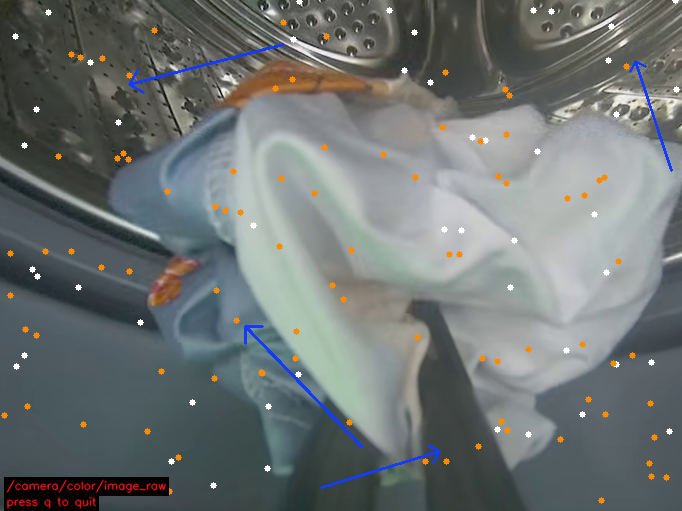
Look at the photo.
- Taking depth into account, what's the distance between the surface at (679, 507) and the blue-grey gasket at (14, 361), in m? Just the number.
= 0.159
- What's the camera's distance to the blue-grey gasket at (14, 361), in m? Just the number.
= 0.122
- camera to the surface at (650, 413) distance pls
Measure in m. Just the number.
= 0.105
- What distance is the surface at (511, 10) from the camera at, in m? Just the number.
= 0.279
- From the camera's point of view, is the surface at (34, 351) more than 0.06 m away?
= yep
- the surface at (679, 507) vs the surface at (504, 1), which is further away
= surface at (504, 1)
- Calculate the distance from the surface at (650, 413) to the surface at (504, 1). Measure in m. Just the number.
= 0.272
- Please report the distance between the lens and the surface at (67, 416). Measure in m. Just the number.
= 0.118
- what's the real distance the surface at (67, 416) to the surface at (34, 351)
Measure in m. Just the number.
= 0.020
